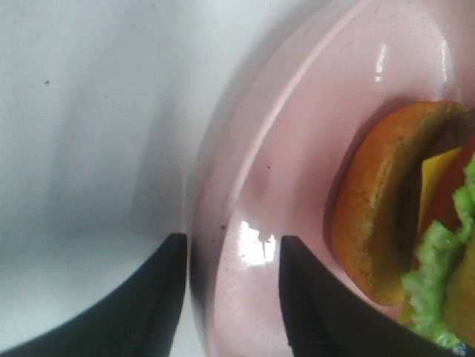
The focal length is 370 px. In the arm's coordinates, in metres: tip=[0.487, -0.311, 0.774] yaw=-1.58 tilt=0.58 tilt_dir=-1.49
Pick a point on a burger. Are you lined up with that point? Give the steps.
Burger: at (392, 216)
Going straight down, the gripper lands at: (209, 236)
Error right in the picture ≈ 0.076 m
Error up in the picture ≈ -0.001 m
Picture right, in the arm's axes = (cos(yaw), sin(yaw)) = (cos(-1.58), sin(-1.58)) = (-0.009, -1.000)
Picture up, in the arm's axes = (-sin(yaw), cos(yaw)) = (1.000, -0.009)
Move = error right × picture right + error up × picture up = 0.076 × (-0.009, -1.000) + (-0.001) × (1.000, -0.009) = (-0.002, -0.076) m
Goal = tip + move = (0.487, -0.311) + (-0.002, -0.076) = (0.485, -0.387) m
Length of the move = √((-0.002)² + (-0.076)²) = 0.076 m
Lined up (within 0.02 m)? 0.076 ≥ 0.02, so no
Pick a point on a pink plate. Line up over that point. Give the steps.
Pink plate: at (296, 148)
Going straight down, the gripper lands at: (209, 236)
Error right in the picture ≈ 0.037 m
Error up in the picture ≈ 0.029 m
Picture right, in the arm's axes = (cos(yaw), sin(yaw)) = (cos(-1.58), sin(-1.58)) = (-0.009, -1.000)
Picture up, in the arm's axes = (-sin(yaw), cos(yaw)) = (1.000, -0.009)
Move = error right × picture right + error up × picture up = 0.037 × (-0.009, -1.000) + 0.029 × (1.000, -0.009) = (0.029, -0.037) m
Goal = tip + move = (0.487, -0.311) + (0.029, -0.037) = (0.516, -0.348) m
Length of the move = √(0.029² + (-0.037)²) = 0.047 m
Lined up already (within 0.02 m)? 0.047 ≥ 0.02, so no
